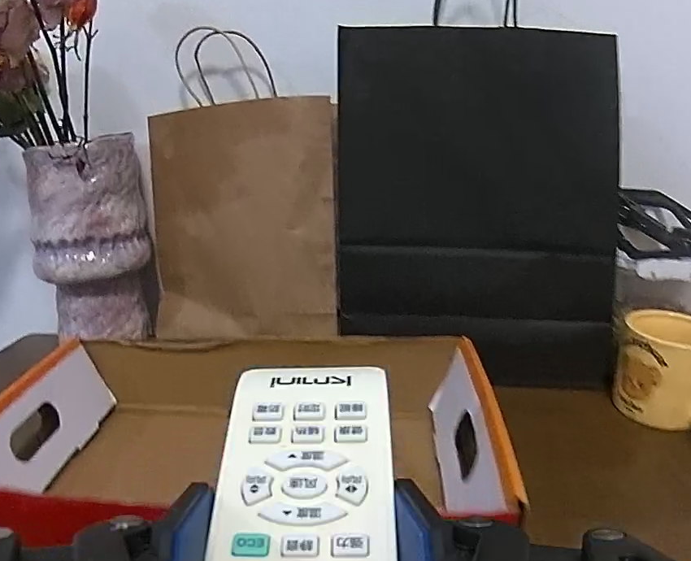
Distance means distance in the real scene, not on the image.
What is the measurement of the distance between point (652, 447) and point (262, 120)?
466mm

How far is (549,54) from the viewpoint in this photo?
0.484m

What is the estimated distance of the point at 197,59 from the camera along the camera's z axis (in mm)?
632

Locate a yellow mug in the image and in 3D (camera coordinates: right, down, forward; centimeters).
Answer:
[672,370], at (27.1, 6.6, 44.3)

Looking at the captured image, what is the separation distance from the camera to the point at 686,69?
0.560 m

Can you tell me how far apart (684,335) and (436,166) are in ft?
0.915

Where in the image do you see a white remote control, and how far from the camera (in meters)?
(306,496), 0.131 meters

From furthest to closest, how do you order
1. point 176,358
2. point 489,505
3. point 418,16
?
point 418,16, point 176,358, point 489,505

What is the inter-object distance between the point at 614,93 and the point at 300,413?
17.84 inches

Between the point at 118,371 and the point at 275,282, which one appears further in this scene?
the point at 275,282

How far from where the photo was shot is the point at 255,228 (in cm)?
60.1

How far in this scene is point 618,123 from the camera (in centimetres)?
48.3

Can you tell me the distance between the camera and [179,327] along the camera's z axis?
2.102 ft

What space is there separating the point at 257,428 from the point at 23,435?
1.080 feet

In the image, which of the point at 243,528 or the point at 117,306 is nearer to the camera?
the point at 243,528

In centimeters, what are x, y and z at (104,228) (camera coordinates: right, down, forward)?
(-24.5, -5.8, 58.5)

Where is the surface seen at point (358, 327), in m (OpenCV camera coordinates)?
(0.013, 0.044, 0.566)

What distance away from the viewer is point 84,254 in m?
0.581

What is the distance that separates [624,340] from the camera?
0.489m
